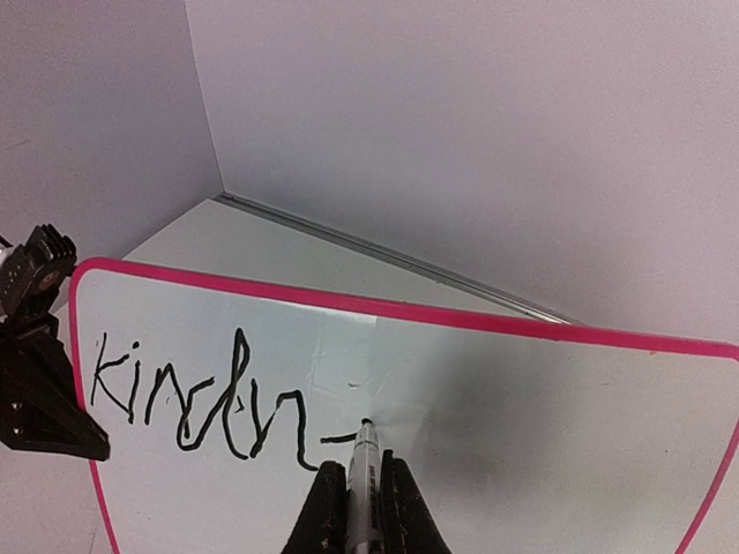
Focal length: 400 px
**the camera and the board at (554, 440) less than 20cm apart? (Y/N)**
Y

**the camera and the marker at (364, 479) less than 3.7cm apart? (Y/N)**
N

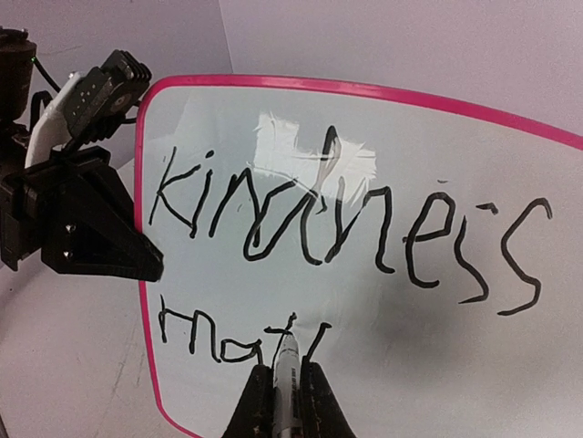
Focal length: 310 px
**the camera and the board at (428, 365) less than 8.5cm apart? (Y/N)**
N

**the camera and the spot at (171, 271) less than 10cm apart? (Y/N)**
N

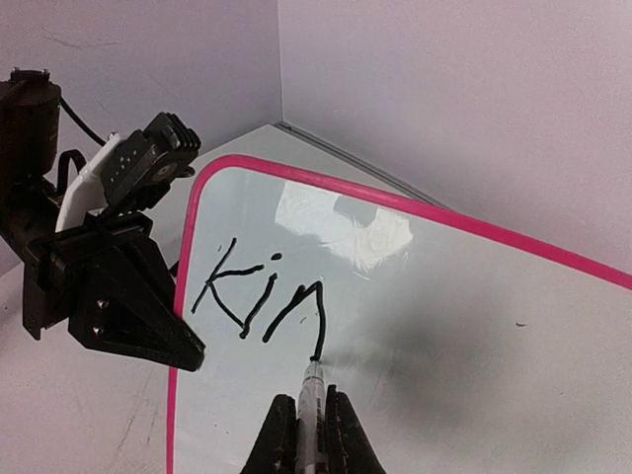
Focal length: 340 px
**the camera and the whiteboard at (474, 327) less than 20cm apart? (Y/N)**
Y

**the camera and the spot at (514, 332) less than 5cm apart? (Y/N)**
N

